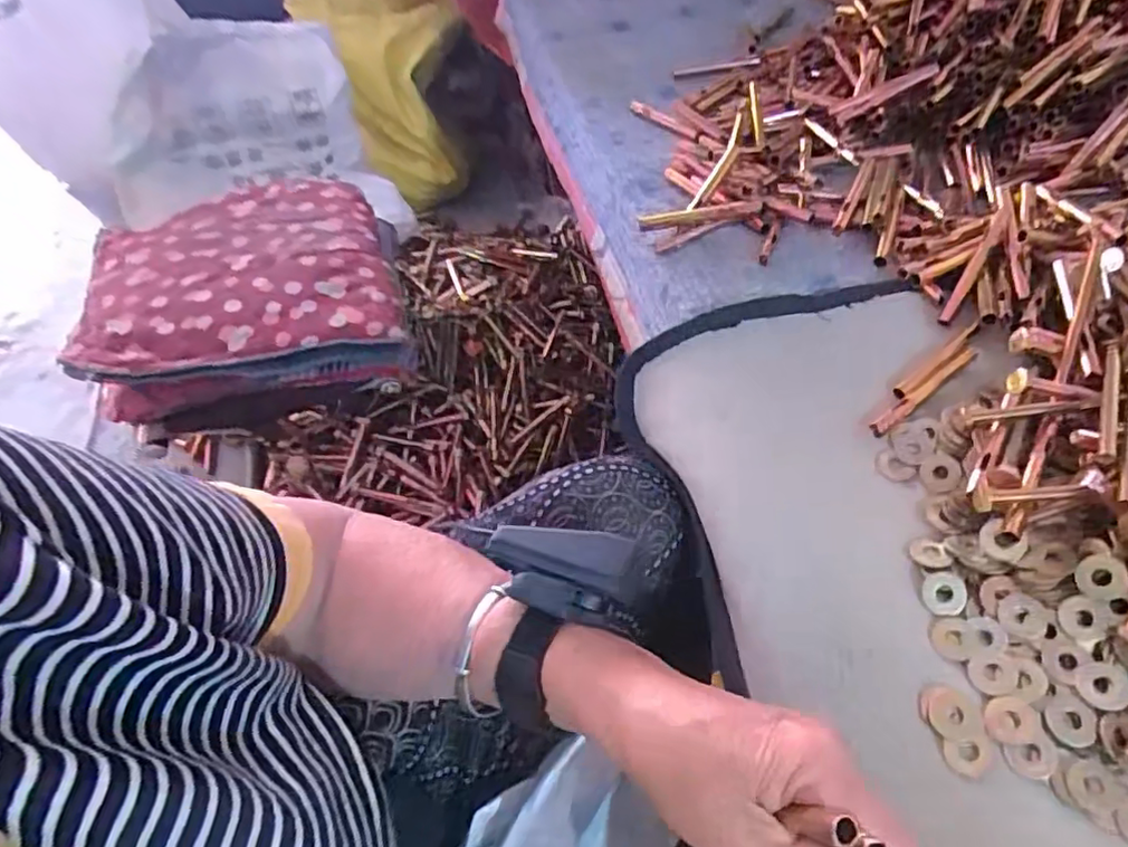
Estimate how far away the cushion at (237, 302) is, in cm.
82.5
